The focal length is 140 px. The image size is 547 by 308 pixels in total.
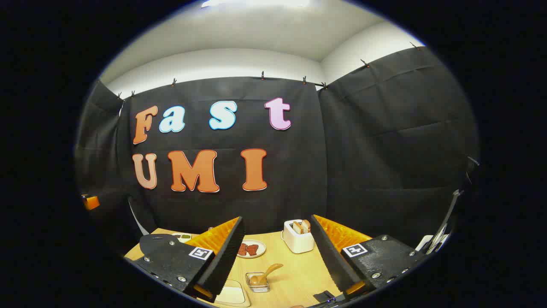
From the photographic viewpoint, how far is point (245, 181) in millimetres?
859

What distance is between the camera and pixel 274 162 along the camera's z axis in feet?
2.988

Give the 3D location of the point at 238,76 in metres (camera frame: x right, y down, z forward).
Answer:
(-0.313, -0.792, 0.955)

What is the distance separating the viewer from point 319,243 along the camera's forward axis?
10.3 centimetres

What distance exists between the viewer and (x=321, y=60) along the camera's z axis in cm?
156.5

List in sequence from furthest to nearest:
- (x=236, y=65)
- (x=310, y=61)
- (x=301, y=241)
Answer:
(x=310, y=61) > (x=236, y=65) > (x=301, y=241)

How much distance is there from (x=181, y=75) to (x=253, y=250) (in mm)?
1807

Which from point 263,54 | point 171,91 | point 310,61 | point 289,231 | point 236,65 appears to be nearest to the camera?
point 289,231

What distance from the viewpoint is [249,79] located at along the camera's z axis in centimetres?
92.0

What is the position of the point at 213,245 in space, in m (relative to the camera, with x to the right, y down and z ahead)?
(-0.050, 0.081, 0.081)

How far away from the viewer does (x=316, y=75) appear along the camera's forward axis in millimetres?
1524

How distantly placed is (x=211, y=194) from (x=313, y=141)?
842 millimetres

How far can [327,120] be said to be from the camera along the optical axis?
1017mm

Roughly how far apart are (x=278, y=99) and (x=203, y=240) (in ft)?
3.420

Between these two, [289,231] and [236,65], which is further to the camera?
[236,65]

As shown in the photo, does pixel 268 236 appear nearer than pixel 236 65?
Yes

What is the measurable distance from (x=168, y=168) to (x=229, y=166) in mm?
452

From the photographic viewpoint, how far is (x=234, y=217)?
0.823m

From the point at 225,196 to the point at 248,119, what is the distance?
603 millimetres

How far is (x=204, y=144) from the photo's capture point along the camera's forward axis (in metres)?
0.807

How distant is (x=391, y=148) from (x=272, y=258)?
36.58 inches

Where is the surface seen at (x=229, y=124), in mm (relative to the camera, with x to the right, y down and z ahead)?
(-303, -252, 855)

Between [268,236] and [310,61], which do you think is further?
[310,61]
